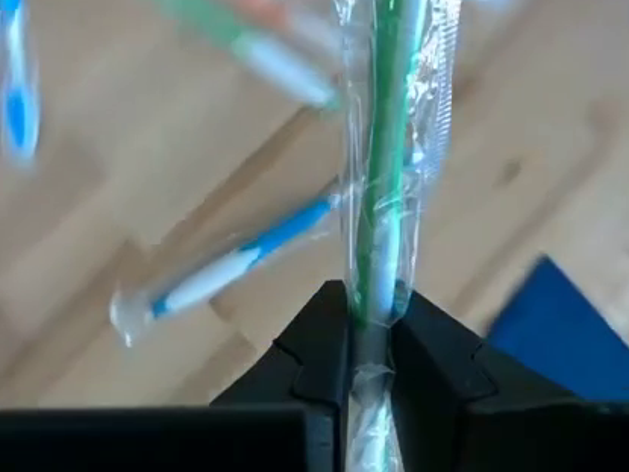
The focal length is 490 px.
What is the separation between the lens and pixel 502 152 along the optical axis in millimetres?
321

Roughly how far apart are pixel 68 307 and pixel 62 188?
63 mm

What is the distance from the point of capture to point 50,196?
0.833ft

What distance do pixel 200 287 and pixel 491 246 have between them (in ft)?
0.63

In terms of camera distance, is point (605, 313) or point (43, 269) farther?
point (605, 313)

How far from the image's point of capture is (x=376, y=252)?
8.3 cm

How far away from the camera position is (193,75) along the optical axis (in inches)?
10.24

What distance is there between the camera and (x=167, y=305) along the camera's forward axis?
28.1 centimetres

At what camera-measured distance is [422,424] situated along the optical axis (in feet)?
0.25

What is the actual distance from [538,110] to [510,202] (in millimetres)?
64

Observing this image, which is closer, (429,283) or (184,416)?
(184,416)

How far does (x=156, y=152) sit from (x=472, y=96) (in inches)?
7.62

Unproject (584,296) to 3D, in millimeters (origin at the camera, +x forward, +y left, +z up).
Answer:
(362, -200, -45)

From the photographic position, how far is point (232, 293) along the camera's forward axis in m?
0.29

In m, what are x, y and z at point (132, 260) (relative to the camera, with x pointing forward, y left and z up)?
(0.271, 0.099, -0.013)

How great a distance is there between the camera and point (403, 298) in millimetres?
93

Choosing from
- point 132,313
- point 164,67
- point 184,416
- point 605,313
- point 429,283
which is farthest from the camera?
point 605,313

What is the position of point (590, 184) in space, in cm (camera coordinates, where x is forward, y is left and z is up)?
(34.6, -19.7, 3.7)

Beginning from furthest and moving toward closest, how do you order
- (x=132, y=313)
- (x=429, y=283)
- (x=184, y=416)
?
(x=429, y=283) > (x=132, y=313) > (x=184, y=416)

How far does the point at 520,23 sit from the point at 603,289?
0.20 m

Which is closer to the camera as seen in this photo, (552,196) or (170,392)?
(170,392)

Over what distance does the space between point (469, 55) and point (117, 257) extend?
0.24m

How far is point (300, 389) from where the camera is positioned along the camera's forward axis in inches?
2.45
